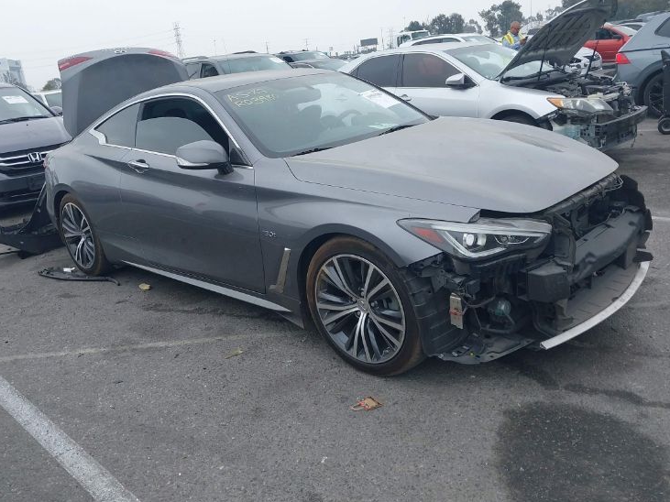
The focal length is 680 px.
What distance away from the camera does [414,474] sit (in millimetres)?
2988

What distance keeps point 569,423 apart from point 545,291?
62 centimetres

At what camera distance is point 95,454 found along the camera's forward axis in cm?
336

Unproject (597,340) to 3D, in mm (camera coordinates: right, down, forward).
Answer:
(1514, 516, 3963)

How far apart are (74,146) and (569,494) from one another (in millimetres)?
4869

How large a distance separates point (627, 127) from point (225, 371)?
603 centimetres

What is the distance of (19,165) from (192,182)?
4.65m

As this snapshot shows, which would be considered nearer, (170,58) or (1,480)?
(1,480)

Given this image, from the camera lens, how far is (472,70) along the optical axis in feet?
28.9

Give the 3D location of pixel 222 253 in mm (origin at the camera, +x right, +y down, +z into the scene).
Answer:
(-735, 15, 4425)

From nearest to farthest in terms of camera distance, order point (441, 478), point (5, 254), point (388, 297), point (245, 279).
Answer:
point (441, 478)
point (388, 297)
point (245, 279)
point (5, 254)

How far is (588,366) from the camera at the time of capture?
369 cm

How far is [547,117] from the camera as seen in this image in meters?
7.87

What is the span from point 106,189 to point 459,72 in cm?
520

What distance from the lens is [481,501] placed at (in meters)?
2.77

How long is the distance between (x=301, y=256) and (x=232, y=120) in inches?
43.0

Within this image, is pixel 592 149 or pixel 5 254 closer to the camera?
pixel 592 149

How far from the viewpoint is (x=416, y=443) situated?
3.21m

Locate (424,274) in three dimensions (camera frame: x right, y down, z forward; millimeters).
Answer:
(445, 116, 3384)

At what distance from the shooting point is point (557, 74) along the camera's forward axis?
870 centimetres

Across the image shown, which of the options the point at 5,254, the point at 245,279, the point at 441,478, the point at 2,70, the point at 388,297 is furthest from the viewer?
the point at 2,70

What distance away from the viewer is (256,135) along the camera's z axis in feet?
14.2

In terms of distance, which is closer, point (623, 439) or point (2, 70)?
point (623, 439)
